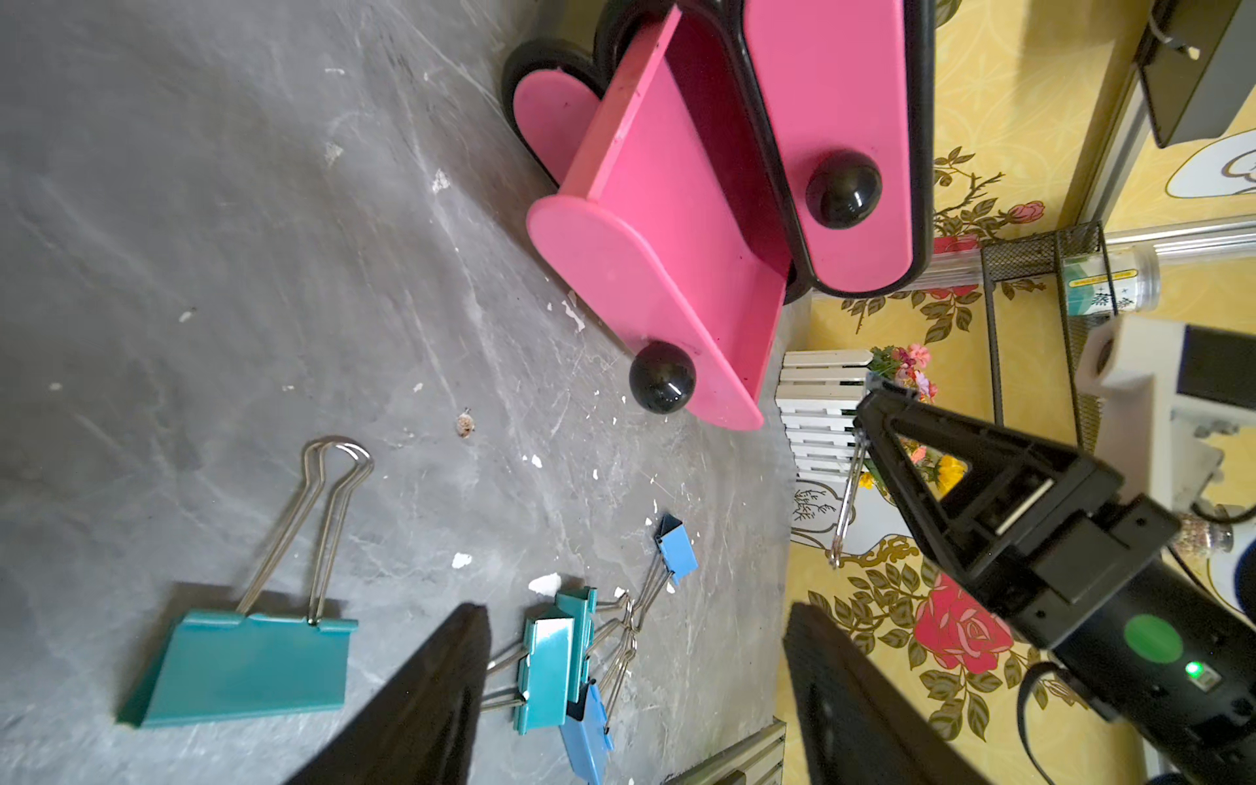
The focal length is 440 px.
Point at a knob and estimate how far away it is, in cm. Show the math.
Pixel: (844, 189)
Edges: (819, 166), (869, 215)
Span in pixels = √((869 - 819)² + (215 - 166)²) = 70 px
True span ≈ 2.9 cm
Distance = focal length × true span / span in pixels = 440 × 2.9 / 70 = 18.2 cm
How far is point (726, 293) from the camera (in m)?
0.269
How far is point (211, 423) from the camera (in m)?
0.134
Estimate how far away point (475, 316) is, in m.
0.213
